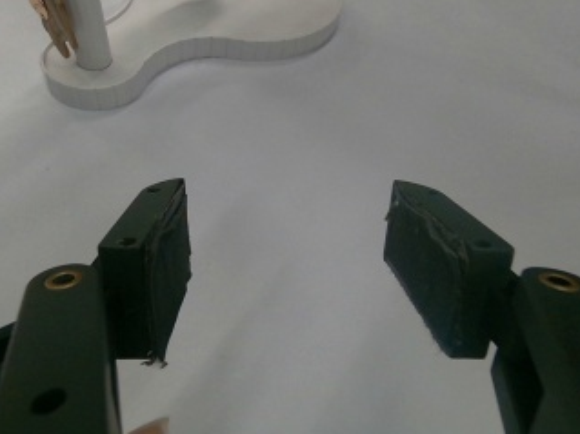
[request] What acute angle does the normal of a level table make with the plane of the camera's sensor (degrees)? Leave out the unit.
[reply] 55
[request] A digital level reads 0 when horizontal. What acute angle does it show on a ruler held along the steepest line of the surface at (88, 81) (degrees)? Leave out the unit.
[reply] 1
